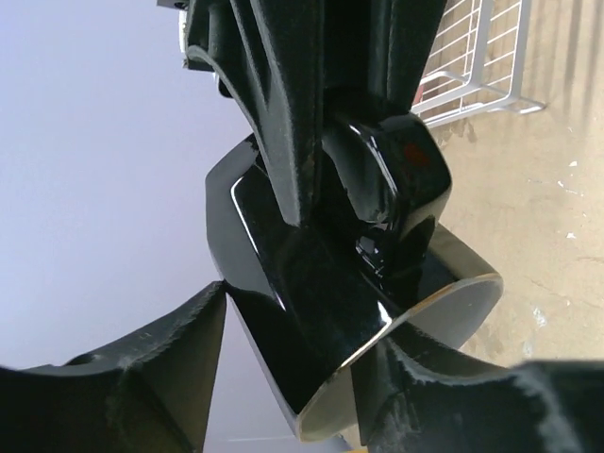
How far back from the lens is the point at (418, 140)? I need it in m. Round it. It's roughly 0.08 meters from the lens.
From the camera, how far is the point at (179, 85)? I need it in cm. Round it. Its depth is about 68 centimeters.
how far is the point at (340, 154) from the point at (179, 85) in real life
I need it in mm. It comes to 679 millimeters.
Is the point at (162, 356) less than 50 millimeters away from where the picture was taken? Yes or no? No
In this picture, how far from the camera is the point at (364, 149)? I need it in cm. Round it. Roughly 8 centimeters from the viewpoint.
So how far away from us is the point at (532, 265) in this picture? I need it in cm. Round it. Maybe 39 centimeters.
